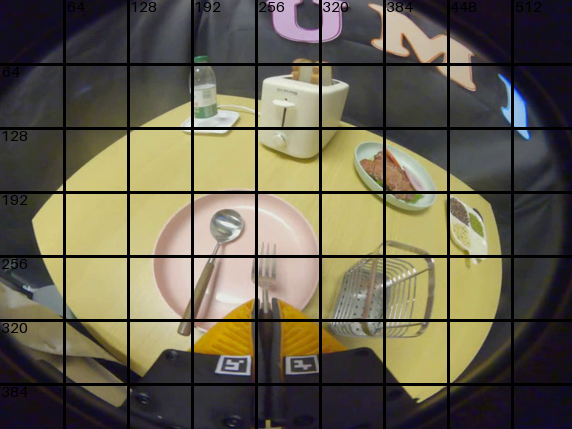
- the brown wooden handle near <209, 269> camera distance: 21 centimetres
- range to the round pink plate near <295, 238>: 27 centimetres
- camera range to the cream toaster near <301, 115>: 30 centimetres
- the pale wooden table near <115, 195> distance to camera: 29 centimetres
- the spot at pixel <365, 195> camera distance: 35 centimetres
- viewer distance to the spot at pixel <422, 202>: 35 centimetres
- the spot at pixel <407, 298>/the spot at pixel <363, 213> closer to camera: the spot at pixel <407, 298>
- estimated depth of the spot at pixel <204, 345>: 7 centimetres
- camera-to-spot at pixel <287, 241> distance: 27 centimetres
